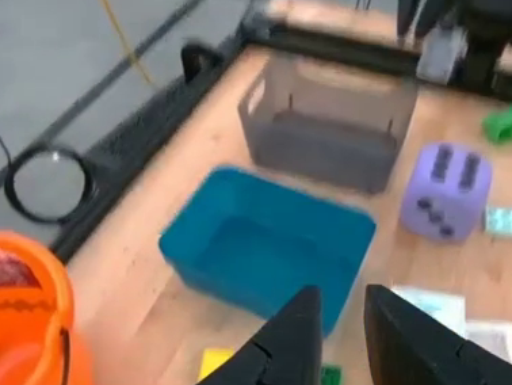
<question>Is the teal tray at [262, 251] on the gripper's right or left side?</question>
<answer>left</answer>
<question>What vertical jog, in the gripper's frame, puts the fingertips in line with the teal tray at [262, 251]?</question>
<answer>down 13.9 cm</answer>
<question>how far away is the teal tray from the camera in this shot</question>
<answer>48.3 cm</answer>
